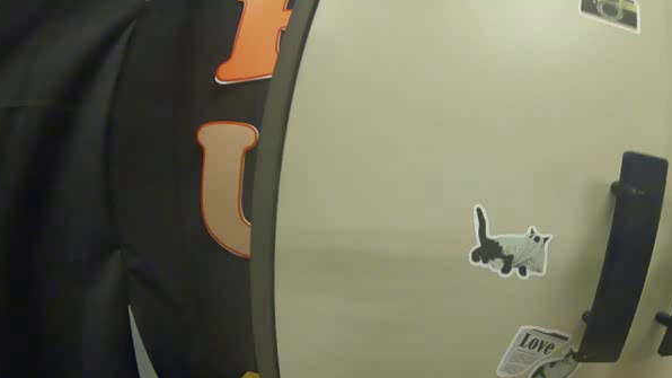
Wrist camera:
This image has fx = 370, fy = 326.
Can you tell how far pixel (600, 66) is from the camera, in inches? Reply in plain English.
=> The range from the camera to pixel (600, 66) is 6.5 inches.
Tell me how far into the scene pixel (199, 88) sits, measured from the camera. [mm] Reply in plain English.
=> From the lens, pixel (199, 88) is about 668 millimeters away.
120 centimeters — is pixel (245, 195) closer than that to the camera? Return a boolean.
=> true
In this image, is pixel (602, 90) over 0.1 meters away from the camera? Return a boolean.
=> true
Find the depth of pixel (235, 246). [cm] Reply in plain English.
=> Relative to the camera, pixel (235, 246) sits at a depth of 66.8 centimeters.
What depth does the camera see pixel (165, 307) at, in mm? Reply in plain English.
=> The range from the camera to pixel (165, 307) is 727 millimeters.
